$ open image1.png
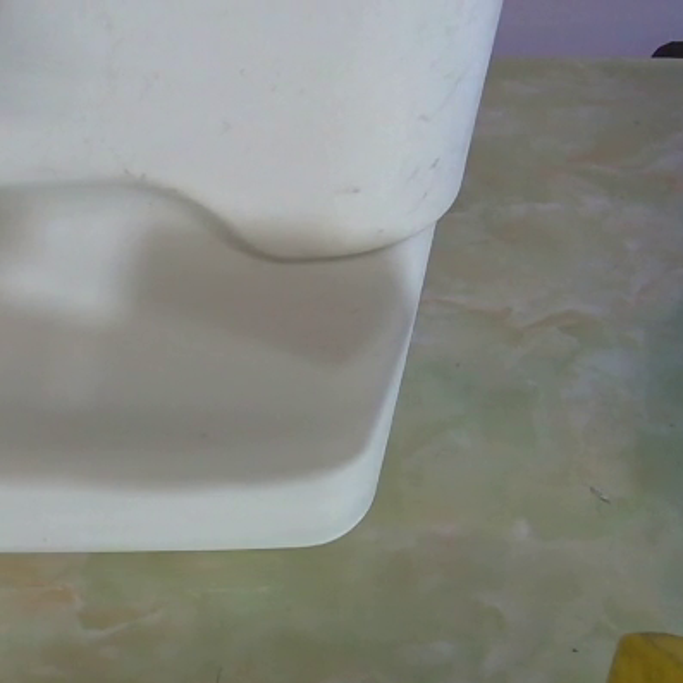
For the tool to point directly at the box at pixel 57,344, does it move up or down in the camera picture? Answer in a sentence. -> In this camera frame, the fingers aim at the box at pixel 57,344 once they move up.
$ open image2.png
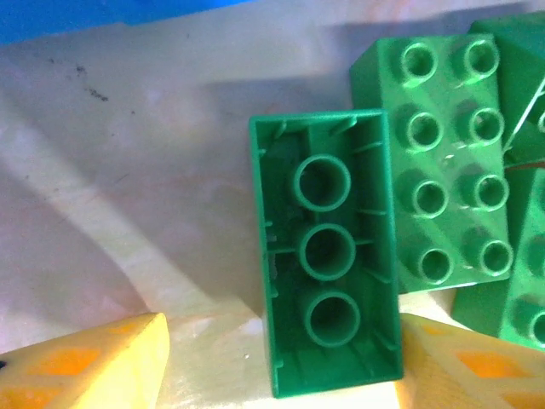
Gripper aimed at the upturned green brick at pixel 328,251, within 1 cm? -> No
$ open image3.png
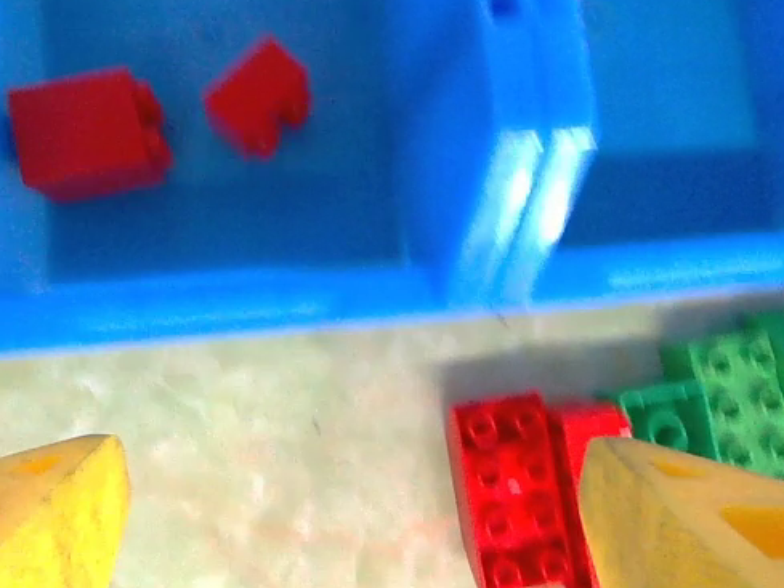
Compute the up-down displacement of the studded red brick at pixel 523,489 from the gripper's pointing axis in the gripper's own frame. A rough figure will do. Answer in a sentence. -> The vertical component of the studded red brick at pixel 523,489's offset from the gripper axis, in the wrist image, is 10 cm down.
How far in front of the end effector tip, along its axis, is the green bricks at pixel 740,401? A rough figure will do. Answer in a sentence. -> The axial distance from the jaws to the green bricks at pixel 740,401 is 9 cm.
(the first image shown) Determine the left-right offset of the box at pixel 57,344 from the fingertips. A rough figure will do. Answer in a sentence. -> To be in line with the box at pixel 57,344, the fingertips should slide 4 cm to the left.
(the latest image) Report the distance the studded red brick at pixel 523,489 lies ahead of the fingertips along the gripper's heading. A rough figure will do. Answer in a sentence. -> The along-axis distance from the fingertips to the studded red brick at pixel 523,489 works out to 7 cm.
